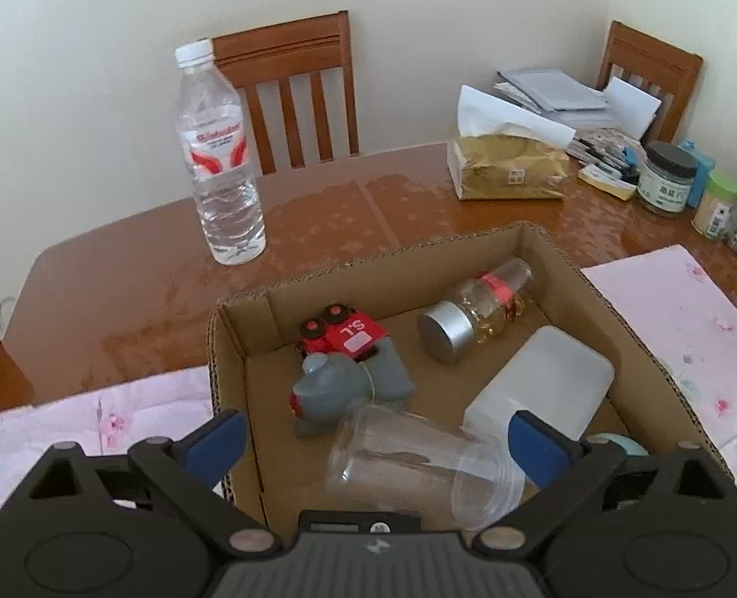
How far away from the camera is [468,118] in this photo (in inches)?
16.96

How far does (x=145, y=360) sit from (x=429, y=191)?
35.7 centimetres

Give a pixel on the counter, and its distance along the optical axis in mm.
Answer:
[125,296], 400 mm

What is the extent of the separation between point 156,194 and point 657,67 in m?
1.559

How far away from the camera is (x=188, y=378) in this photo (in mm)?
313

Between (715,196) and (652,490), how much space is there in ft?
1.647

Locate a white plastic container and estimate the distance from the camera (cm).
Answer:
(543, 387), 22.2 cm

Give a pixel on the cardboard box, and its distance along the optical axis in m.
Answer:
(615, 341), 0.244 m

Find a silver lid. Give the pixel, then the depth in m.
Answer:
(447, 330), 0.272 m

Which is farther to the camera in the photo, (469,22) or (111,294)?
(469,22)

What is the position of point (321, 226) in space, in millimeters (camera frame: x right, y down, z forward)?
(-51, -78, 454)

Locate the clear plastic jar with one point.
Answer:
[417,465]

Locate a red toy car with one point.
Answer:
[345, 333]

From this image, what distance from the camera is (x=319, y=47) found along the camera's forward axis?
944mm

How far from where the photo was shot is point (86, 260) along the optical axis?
0.454 m

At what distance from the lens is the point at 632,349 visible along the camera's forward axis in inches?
8.97

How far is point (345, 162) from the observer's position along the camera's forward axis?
1.821 ft

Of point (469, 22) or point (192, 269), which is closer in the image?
point (192, 269)

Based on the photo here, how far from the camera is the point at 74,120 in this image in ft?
2.899

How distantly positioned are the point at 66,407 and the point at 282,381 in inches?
8.09

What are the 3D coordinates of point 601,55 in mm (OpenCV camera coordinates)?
(836, -896, 1193)

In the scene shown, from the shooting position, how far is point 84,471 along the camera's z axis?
72mm

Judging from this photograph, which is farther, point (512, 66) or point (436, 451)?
point (512, 66)
